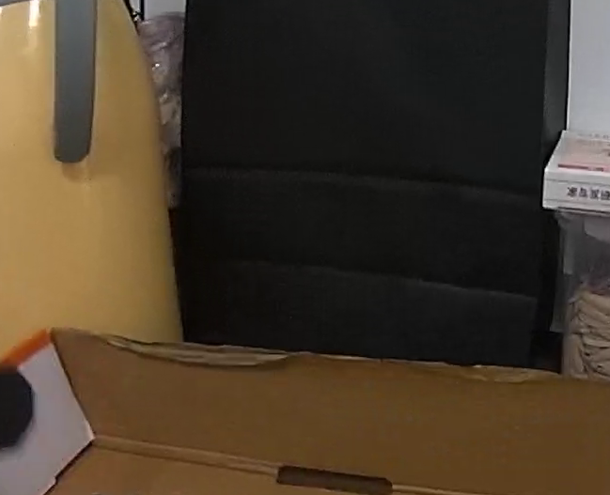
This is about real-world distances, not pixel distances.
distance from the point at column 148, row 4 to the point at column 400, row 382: 45.8 centimeters
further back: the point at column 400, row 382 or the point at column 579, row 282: the point at column 579, row 282
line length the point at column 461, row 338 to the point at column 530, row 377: 14.2 centimeters
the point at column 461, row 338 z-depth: 42.8 centimeters
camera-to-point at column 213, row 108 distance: 48.3 centimeters
